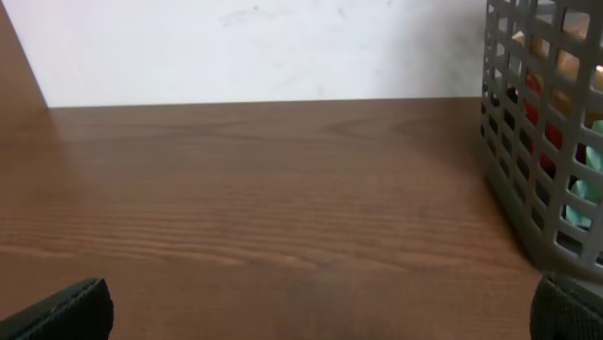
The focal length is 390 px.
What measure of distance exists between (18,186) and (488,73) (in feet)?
1.813

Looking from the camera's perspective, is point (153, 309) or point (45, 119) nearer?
point (153, 309)

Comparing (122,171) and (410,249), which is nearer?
(410,249)

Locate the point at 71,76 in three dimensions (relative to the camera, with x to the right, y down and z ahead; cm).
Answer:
(-39.5, -16.0, 64.7)

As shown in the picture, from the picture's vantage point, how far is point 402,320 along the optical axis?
27.8 centimetres

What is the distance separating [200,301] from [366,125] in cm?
33.4

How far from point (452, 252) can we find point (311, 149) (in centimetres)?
22.4

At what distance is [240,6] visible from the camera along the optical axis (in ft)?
1.825

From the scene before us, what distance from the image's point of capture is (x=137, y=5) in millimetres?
570

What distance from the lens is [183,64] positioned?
2.021ft

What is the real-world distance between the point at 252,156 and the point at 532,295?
328 millimetres

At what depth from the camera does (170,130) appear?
0.573 m

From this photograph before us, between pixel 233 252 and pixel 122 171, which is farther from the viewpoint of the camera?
pixel 122 171

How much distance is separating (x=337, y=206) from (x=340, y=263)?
7.7cm

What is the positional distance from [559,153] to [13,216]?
20.17 inches

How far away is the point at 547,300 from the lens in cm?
8.7

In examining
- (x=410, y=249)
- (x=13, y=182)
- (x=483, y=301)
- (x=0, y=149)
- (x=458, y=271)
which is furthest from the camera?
(x=0, y=149)

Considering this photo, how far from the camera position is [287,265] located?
1.081 ft

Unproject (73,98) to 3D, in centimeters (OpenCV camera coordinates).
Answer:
(-40.7, -12.8, 67.1)

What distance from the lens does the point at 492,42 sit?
0.353 metres

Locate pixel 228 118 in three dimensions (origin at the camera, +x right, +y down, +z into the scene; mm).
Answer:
(-112, -79, 591)

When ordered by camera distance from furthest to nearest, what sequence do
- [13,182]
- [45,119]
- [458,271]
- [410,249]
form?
[45,119], [13,182], [410,249], [458,271]

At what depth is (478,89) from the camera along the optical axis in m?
0.586
